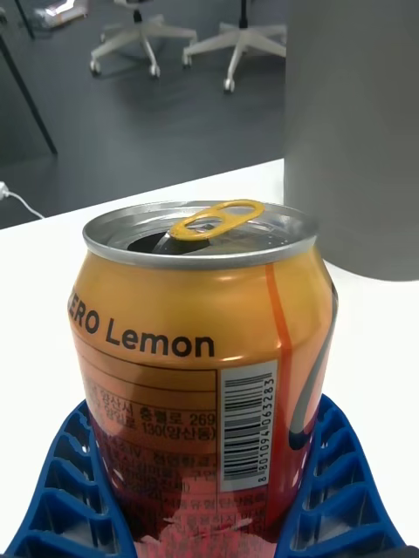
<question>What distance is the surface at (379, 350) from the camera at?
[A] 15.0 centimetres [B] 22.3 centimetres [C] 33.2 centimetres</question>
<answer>[B]</answer>
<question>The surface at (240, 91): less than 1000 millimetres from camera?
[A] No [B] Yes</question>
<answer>[A]</answer>
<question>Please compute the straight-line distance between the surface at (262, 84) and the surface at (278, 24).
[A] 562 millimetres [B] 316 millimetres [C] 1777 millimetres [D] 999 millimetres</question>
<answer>[A]</answer>
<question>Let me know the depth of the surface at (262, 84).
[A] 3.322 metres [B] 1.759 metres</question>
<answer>[B]</answer>
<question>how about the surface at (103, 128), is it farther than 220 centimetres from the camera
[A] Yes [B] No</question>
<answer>[B]</answer>
